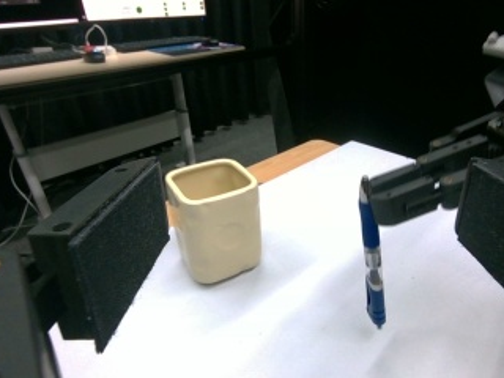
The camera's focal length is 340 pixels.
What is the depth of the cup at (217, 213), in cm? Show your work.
True size: about 12.8 cm
Edges: (206, 162), (232, 276)
Size in pixels = sqrt((232 - 206)^2 + (276 - 162)^2) = 117 px
Depth = focal length * true size / size in pixels = 340 * 12.8 / 117 = 37.2 cm
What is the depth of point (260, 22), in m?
2.503
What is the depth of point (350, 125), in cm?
158.0
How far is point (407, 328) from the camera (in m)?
0.315
